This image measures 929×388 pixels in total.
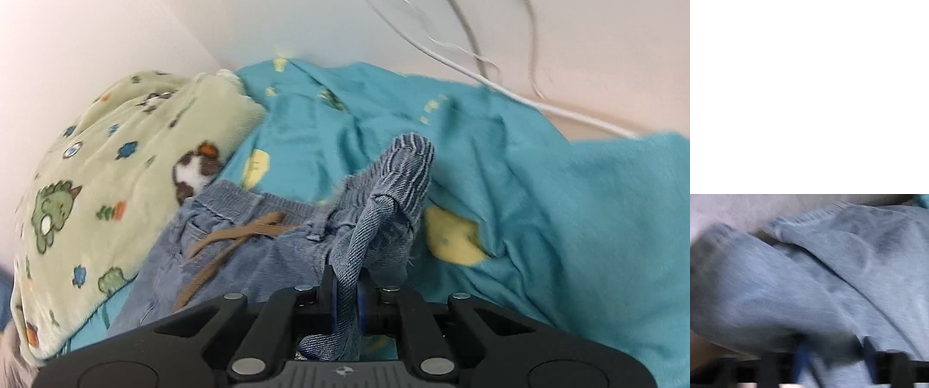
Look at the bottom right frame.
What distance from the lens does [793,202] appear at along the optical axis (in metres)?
0.560

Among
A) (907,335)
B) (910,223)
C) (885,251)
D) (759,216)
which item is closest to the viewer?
(907,335)

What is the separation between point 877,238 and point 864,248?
0.149 ft

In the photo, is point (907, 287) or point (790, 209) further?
point (790, 209)

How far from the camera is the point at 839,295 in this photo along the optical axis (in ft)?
0.613

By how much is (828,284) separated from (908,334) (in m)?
0.093

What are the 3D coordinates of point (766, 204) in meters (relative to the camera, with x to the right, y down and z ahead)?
(-0.108, -0.210, 0.515)

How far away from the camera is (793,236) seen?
20.4 cm

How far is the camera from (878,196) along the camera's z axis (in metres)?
0.776

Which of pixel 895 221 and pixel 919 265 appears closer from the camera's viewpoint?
pixel 919 265

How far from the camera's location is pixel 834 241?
8.36 inches

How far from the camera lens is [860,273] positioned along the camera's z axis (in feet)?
0.639

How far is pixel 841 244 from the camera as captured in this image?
212mm

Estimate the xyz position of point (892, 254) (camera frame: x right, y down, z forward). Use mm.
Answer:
(87, -39, 224)

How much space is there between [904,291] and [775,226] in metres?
0.144

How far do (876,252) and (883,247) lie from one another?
1.7cm

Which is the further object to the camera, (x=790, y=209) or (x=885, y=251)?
(x=790, y=209)

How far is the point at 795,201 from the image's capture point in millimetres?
563

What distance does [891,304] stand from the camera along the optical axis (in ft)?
0.650

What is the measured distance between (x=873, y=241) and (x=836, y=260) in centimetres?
7.4

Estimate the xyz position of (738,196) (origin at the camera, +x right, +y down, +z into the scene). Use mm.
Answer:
(-169, -214, 466)

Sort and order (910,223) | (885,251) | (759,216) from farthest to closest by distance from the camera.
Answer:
1. (759,216)
2. (910,223)
3. (885,251)

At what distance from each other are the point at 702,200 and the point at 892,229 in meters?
0.388
